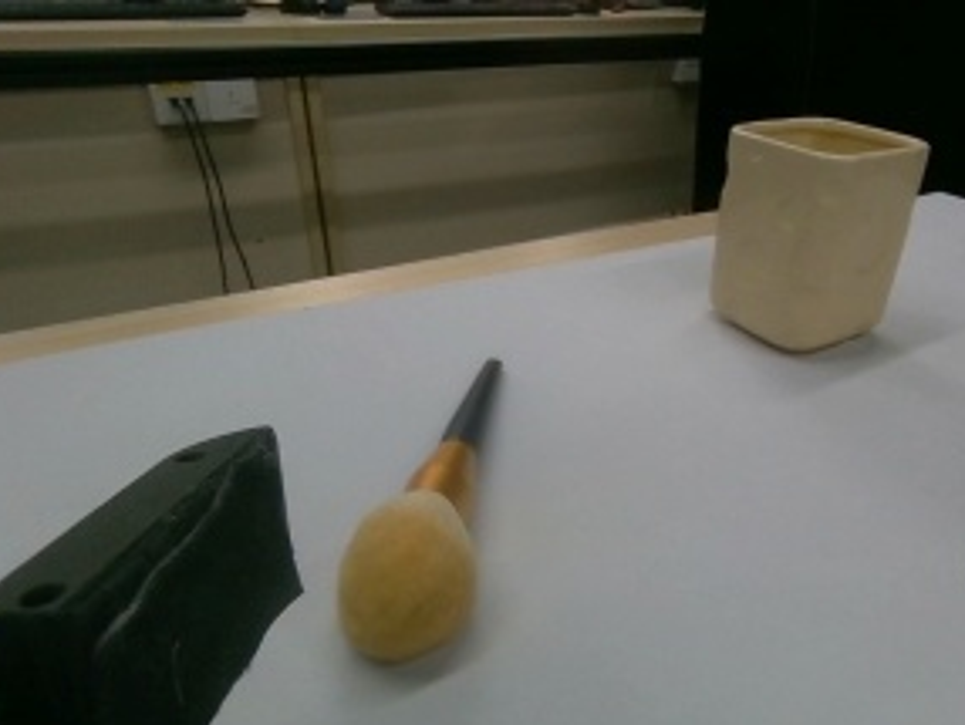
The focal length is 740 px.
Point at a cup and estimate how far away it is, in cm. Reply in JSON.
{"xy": [824, 177], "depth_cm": 34.9}
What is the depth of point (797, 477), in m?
0.31
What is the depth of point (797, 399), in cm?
36.6
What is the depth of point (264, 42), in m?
1.00
